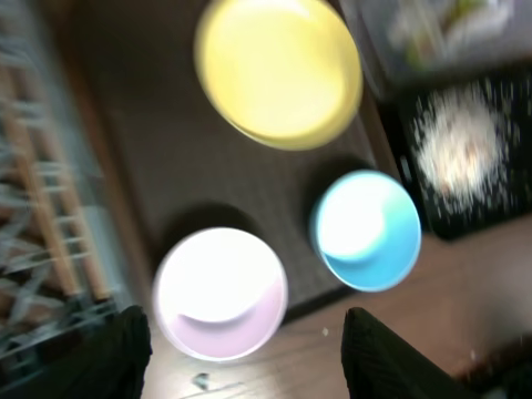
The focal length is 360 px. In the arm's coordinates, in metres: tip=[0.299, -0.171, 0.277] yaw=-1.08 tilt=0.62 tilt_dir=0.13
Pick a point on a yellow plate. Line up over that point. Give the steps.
Yellow plate: at (276, 55)
Going straight down, the gripper lands at: (174, 267)
Gap right in the picture ≈ 0.108 m
Gap up in the picture ≈ 0.232 m
Picture right, in the arm's axes = (cos(yaw), sin(yaw)) = (cos(-1.08), sin(-1.08)) = (0.471, -0.882)
Picture up, in the arm's axes = (-sin(yaw), cos(yaw)) = (0.882, 0.471)
Move = gap right · picture right + gap up · picture up = 0.108 · (0.471, -0.882) + 0.232 · (0.882, 0.471) = (0.255, 0.014) m
New position = tip + move = (0.299, -0.171) + (0.255, 0.014) = (0.554, -0.157) m
Distance to move = √(0.255² + 0.014²) = 0.255 m
Lined up to begin with (within 0.02 m)? 0.255 ≥ 0.02, so no
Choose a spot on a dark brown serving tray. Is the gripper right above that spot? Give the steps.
Dark brown serving tray: at (207, 178)
Going straight down, the gripper lands at: (174, 267)
Gap right in the picture ≈ 0.034 m
Gap up in the picture ≈ 0.089 m
Picture right, in the arm's axes = (cos(yaw), sin(yaw)) = (cos(-1.08), sin(-1.08)) = (0.471, -0.882)
Picture up, in the arm's axes = (-sin(yaw), cos(yaw)) = (0.882, 0.471)
Move = gap right · picture right + gap up · picture up = 0.034 · (0.471, -0.882) + 0.089 · (0.882, 0.471) = (0.095, 0.012) m
New position = tip + move = (0.299, -0.171) + (0.095, 0.012) = (0.394, -0.159) m
Distance to move = √(0.095² + 0.012²) = 0.096 m
Lined up (within 0.02 m)? 0.096 ≥ 0.02, so no
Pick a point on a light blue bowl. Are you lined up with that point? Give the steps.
Light blue bowl: at (372, 269)
Going straight down, the gripper lands at: (174, 267)
Gap right in the picture ≈ 0.216 m
Gap up in the picture ≈ -0.005 m
Picture right, in the arm's axes = (cos(yaw), sin(yaw)) = (cos(-1.08), sin(-1.08)) = (0.471, -0.882)
Picture up, in the arm's axes = (-sin(yaw), cos(yaw)) = (0.882, 0.471)
Move = gap right · picture right + gap up · picture up = 0.216 · (0.471, -0.882) + (-0.005) · (0.882, 0.471) = (0.097, -0.193) m
New position = tip + move = (0.299, -0.171) + (0.097, -0.193) = (0.396, -0.364) m
Distance to move = √(0.097² + (-0.193)²) = 0.216 m
Lined up (within 0.02 m)? 0.216 ≥ 0.02, so no
